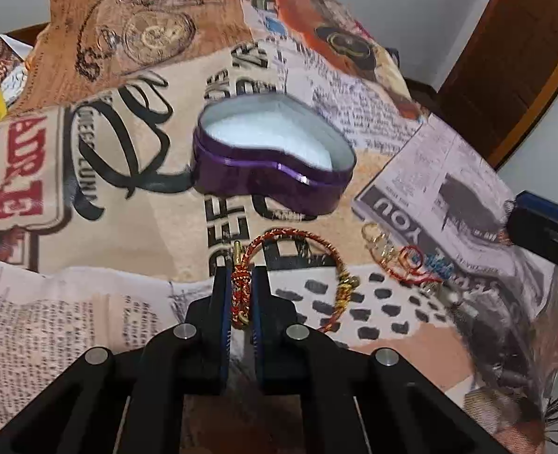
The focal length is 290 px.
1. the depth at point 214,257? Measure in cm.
14.5 centimetres
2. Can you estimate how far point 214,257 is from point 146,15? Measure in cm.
47.9 centimetres
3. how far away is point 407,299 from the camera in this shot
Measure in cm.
15.1 centimetres
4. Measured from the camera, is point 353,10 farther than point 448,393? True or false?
true
